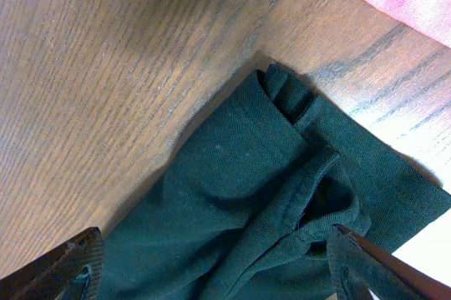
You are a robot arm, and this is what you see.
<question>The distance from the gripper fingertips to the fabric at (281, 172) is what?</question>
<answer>Around 7.7 centimetres.</answer>
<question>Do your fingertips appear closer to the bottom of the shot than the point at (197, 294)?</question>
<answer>No.</answer>
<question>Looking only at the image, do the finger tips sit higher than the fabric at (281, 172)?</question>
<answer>No.</answer>
